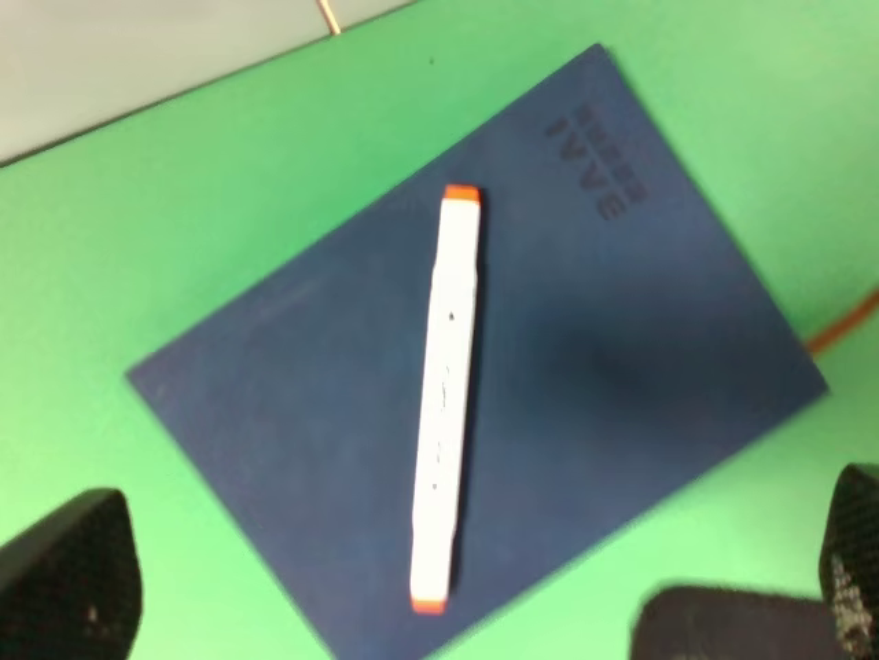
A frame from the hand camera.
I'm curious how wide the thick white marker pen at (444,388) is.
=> Approx. 0.017 metres
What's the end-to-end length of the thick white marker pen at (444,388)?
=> Approx. 0.166 metres
